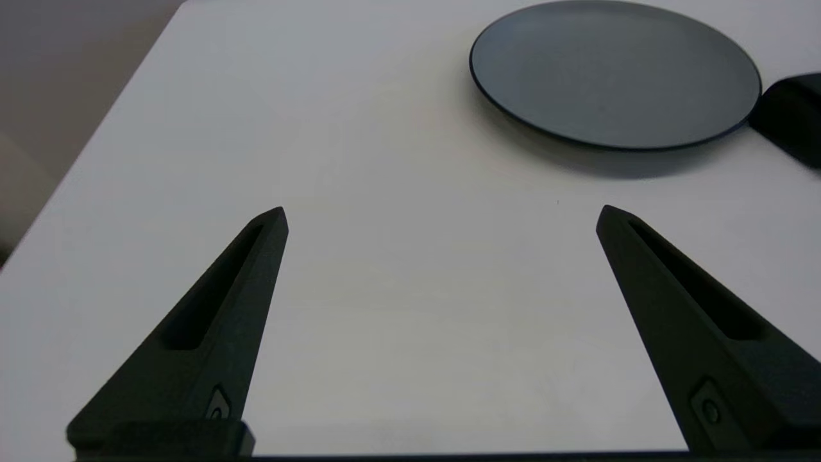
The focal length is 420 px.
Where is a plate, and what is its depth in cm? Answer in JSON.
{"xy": [614, 72], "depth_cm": 35.4}
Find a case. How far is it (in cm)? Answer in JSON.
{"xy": [788, 116], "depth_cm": 28.7}
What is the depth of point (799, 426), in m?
0.061
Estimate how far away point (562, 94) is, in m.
0.340
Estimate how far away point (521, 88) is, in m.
0.345
